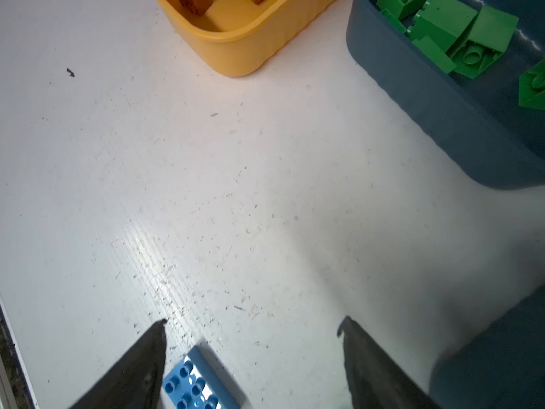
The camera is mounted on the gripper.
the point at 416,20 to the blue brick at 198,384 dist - 14.2 in
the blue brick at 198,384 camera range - 7.2 in
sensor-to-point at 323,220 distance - 8.9 in
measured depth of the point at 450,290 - 8.4 in
